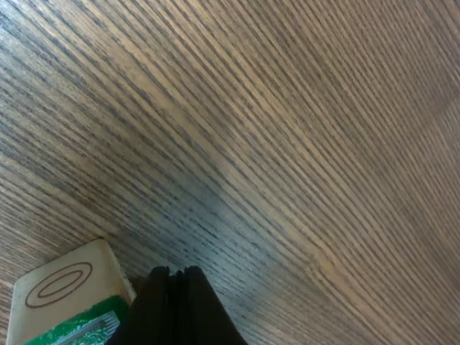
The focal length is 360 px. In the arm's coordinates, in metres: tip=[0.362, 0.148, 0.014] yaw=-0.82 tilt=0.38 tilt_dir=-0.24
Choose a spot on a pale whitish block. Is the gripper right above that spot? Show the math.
Pale whitish block: at (59, 290)
Spot straight below the gripper: (152, 240)
Gap right in the picture ≈ -0.030 m
Gap up in the picture ≈ -0.002 m
Picture right, in the arm's axes = (cos(yaw), sin(yaw)) = (cos(-0.82), sin(-0.82)) = (0.682, -0.731)
Picture up, in the arm's axes = (-sin(yaw), cos(yaw)) = (0.731, 0.682)
Move = gap right · picture right + gap up · picture up = -0.030 · (0.682, -0.731) + (-0.002) · (0.731, 0.682) = (-0.022, 0.021) m
Goal = tip + move = (0.362, 0.148) + (-0.022, 0.021) = (0.340, 0.169) m
Distance to move = √((-0.022)² + 0.021²) = 0.030 m
Lined up (within 0.02 m)? 0.030 ≥ 0.02, so no
